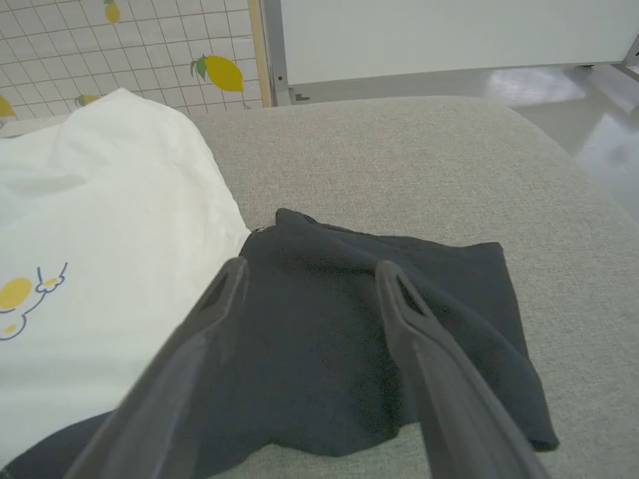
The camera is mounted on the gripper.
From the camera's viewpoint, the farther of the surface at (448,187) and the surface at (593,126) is the surface at (593,126).
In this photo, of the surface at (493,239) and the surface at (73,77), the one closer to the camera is the surface at (493,239).
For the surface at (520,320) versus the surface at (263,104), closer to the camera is the surface at (520,320).
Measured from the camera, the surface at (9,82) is 709 millimeters away.
